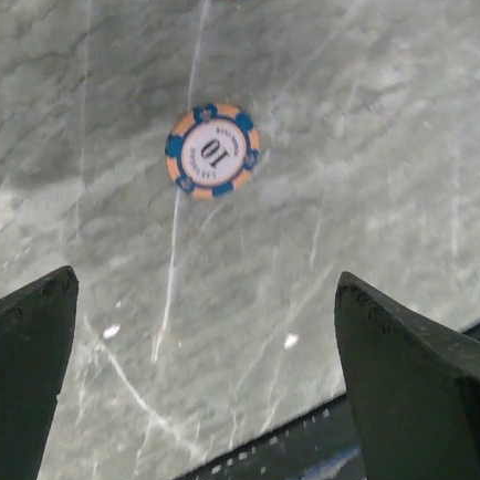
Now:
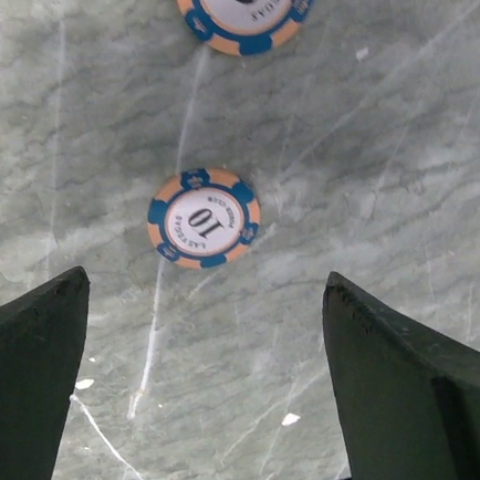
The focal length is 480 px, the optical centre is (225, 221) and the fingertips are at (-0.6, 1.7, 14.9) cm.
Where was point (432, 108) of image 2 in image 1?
[382, 37]
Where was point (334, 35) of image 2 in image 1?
out of view
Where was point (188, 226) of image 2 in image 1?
[201, 158]
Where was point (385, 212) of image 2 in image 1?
[354, 132]
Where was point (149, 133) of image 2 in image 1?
[165, 74]
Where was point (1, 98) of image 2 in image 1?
[36, 50]
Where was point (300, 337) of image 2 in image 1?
[295, 257]
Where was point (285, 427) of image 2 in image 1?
[287, 350]
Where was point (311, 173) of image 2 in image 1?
[295, 101]
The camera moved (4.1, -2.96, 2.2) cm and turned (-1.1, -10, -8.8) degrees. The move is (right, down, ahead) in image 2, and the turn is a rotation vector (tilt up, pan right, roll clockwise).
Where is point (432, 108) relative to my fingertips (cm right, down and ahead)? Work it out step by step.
Match in image 1: (382, 37)
Lens distortion: small
Corrected for the turn = (382, 37) rotated by (1.1, 10, 8.8) degrees = (513, 46)
Shift in x = 513 − 432 = 81 px
Pixels from centre = 513 − 225 = 288 px
Depth = (focal length × move right − pixels from centre × move ahead) / shift = (480 × 4.1 − 288 × 2.2) / 81 = (1968 − 633.6) / 81 = 1334.4 / 81 = 16.5 cm
Right of the camera = (x − centre x) × depth / focal length = (432 − 225) × 16.5 / 480 = 7.1 cm
Down from the camera = (y − centre y) × depth / focal length = (108 − 221) × 16.5 / 480 = -3.9 cm
Offset = (right, down, depth) − fingertips = (7.1, -3.9, 16.5) − (-0.6, 1.7, 14.9) = (7.7, -5.6, 1.6) cm
Between the fingers? no
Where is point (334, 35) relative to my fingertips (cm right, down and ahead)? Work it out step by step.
Match in image 1: out of view, so can't triangulate
Depth ≈ 14.5 cm
Right of the camera = (x − centre x) × depth / focal length = (334 − 225) × 14.5 / 480 = 3.3 cm
Down from the camera = (y − centre y) × depth / focal length = (35 − 221) × 14.5 / 480 = -5.6 cm
Offset = (right, down, depth) − fingertips = (3.3, -5.6, 14.5) − (-0.6, 1.7, 14.9) = (3.9, -7.3, -0.4) cm
Between the fingers? no
